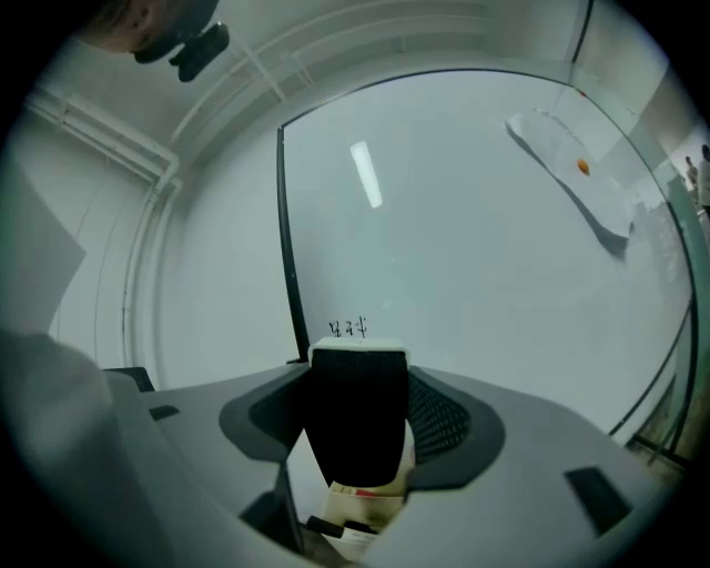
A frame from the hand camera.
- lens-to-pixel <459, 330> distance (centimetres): 15.9
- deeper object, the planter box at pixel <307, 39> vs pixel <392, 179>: Not in this picture.
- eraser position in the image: <355, 433>
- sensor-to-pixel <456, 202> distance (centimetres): 18.1
